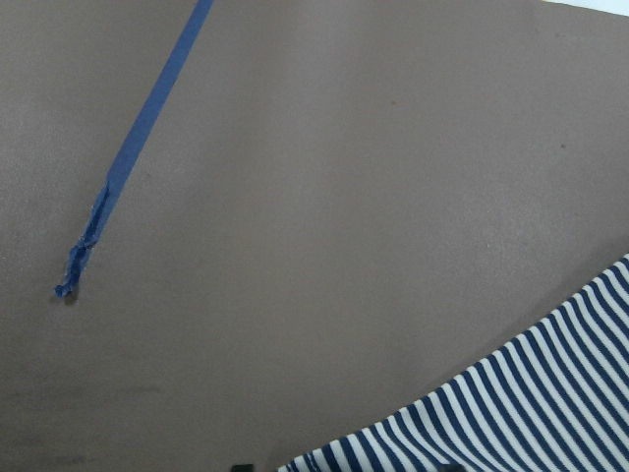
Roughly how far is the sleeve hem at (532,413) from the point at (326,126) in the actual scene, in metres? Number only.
0.157

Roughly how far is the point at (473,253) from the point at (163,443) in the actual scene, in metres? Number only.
0.146

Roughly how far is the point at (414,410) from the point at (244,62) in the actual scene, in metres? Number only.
0.198

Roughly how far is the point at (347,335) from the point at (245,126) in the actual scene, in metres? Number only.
0.118

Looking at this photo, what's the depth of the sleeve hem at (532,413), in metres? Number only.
0.169

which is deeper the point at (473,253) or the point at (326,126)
point at (326,126)

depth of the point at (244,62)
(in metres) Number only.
0.254

